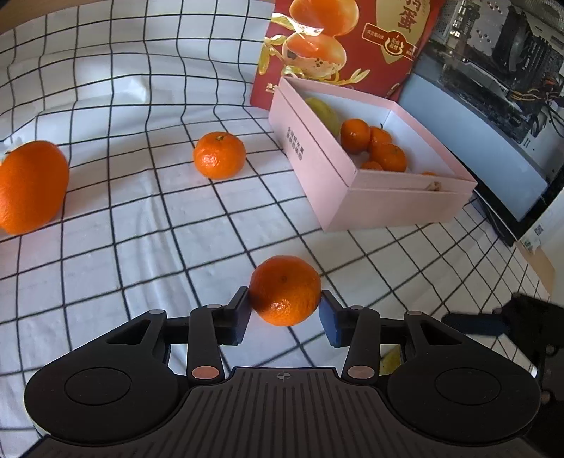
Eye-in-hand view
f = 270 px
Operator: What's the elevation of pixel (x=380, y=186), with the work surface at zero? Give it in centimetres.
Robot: 5.4 centimetres
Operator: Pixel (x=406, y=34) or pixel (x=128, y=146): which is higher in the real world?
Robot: Pixel (x=406, y=34)
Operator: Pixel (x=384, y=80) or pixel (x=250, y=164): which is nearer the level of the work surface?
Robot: Pixel (x=250, y=164)
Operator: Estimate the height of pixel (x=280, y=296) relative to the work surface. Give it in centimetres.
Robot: 4.6 centimetres
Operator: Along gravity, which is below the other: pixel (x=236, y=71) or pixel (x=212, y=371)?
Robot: Pixel (x=236, y=71)
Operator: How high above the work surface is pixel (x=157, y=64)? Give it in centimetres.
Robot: 6.9 centimetres
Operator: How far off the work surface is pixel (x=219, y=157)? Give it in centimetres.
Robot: 3.0 centimetres
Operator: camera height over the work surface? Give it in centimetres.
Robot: 15.9 centimetres
